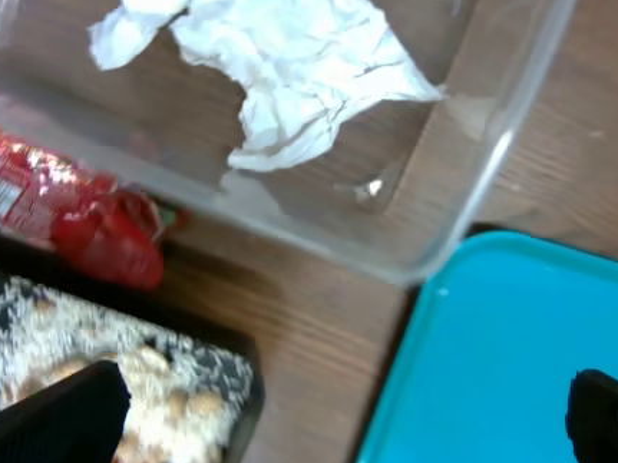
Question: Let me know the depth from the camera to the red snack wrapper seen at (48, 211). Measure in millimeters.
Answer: 265

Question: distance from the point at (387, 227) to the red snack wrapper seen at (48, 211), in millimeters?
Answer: 191

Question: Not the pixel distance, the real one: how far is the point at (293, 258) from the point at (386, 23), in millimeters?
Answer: 144

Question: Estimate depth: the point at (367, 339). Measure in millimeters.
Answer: 295

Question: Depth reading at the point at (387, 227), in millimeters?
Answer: 282

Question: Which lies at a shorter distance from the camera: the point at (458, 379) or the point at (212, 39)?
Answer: point at (212, 39)

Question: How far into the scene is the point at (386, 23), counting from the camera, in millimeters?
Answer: 241

